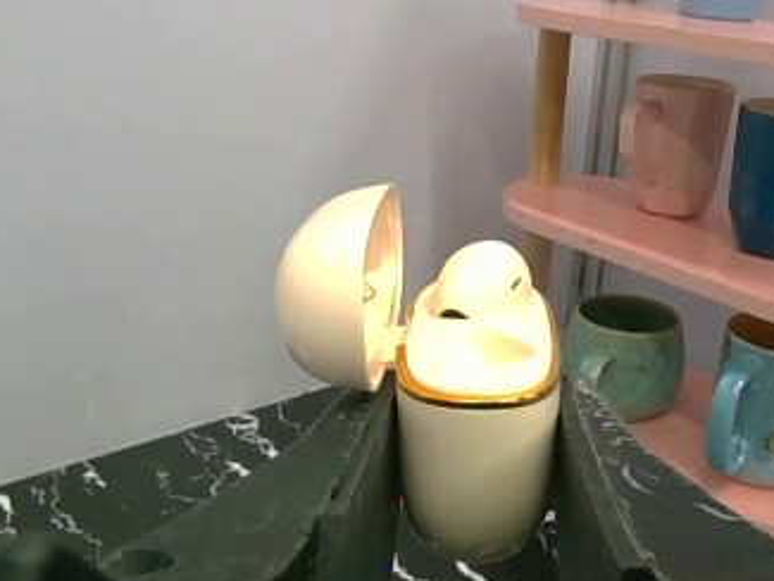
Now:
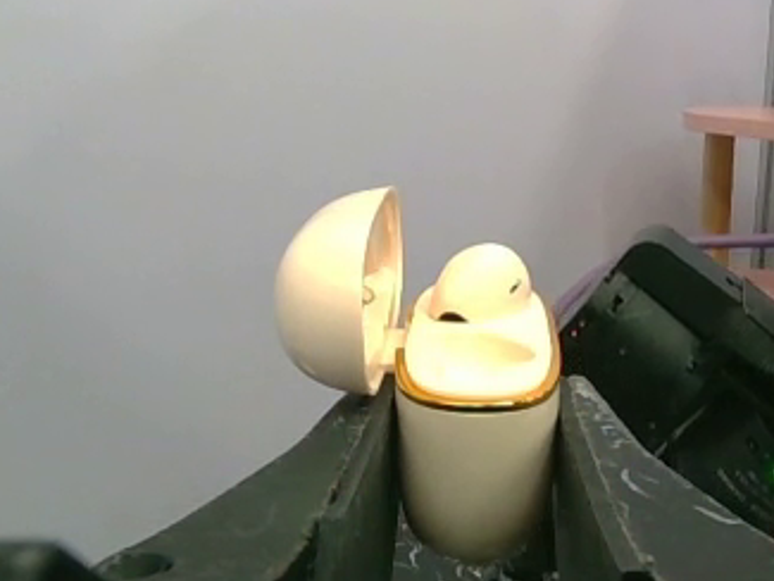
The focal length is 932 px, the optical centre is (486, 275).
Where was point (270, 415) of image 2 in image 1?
[43, 341]
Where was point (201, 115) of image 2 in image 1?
out of view
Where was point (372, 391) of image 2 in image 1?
on the gripper
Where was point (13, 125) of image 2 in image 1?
out of view
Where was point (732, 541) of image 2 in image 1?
on the gripper
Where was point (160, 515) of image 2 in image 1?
out of view
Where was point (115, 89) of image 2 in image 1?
out of view
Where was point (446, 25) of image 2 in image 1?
out of view
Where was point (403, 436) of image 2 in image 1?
on the gripper
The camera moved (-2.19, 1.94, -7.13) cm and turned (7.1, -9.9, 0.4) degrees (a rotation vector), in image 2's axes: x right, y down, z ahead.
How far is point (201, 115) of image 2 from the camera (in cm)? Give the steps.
Match in image 1: out of view, so can't triangulate
Depth ≈ 70.2 cm
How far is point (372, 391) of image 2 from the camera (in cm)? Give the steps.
Match in image 1: it moves with the camera, so can't triangulate
Depth ≈ 12.4 cm
